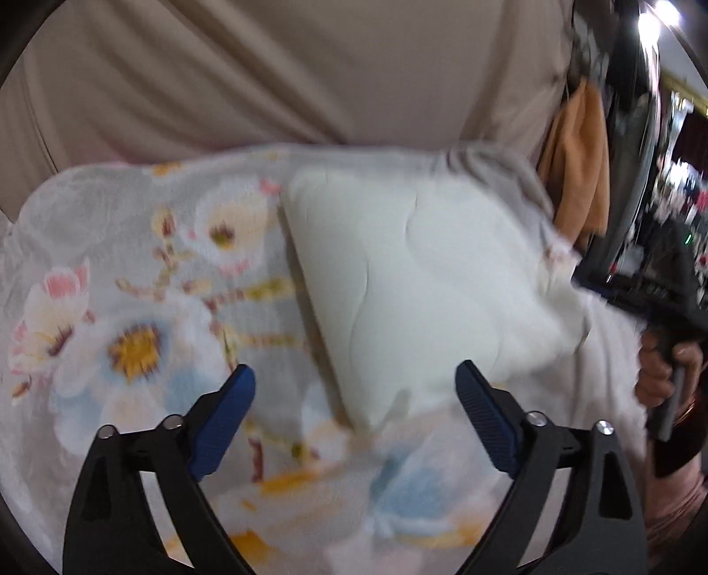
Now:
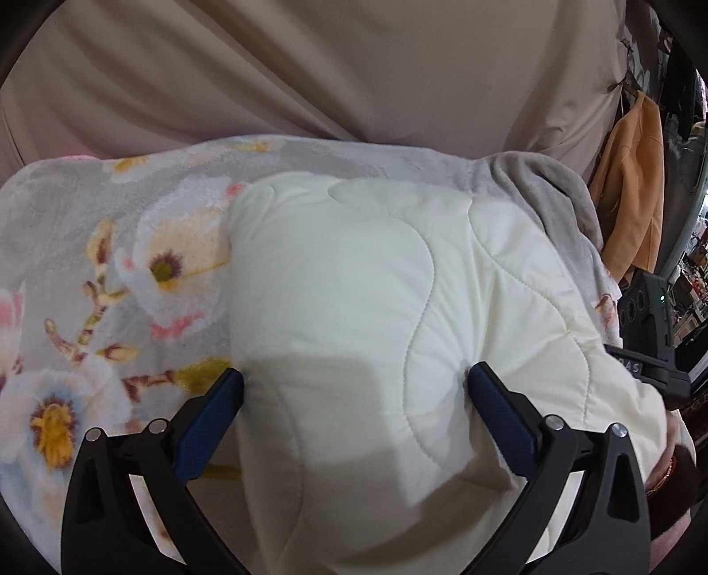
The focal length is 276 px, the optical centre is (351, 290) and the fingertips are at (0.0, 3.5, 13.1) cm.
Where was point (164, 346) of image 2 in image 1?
[232, 279]
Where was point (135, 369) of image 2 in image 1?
[211, 295]
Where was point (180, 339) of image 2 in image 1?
[243, 273]
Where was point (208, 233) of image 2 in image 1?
[251, 211]
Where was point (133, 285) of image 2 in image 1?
[198, 247]
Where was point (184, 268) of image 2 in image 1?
[236, 233]
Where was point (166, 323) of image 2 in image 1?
[230, 266]
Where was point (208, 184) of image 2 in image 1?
[243, 180]
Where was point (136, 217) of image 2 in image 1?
[193, 203]
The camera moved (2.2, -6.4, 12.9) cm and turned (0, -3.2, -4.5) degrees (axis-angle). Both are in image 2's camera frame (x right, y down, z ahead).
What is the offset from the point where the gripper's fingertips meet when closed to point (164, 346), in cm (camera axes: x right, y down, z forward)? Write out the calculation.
Same point in image 1: (232, 279)
Lens distortion: too large to triangulate
Depth by eye ≈ 16.6 cm
Right of the camera ≈ -13.8 cm
Down from the camera ≈ 4.1 cm
From the fingertips = (right, down, depth) - fingertips = (-13.8, 4.1, 16.6) - (0.0, 3.5, 13.1) = (-13.8, 0.6, 3.5) cm
Would closing now pinch that exact spot? no
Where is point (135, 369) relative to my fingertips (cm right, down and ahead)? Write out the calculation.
Same point in image 1: (211, 295)
Lens distortion: too large to triangulate
Depth by eye ≈ 14.6 cm
Right of the camera ≈ -15.5 cm
Down from the camera ≈ 5.7 cm
From the fingertips = (right, down, depth) - fingertips = (-15.5, 5.7, 14.6) - (0.0, 3.5, 13.1) = (-15.5, 2.2, 1.5) cm
Would closing now pinch that exact spot? no
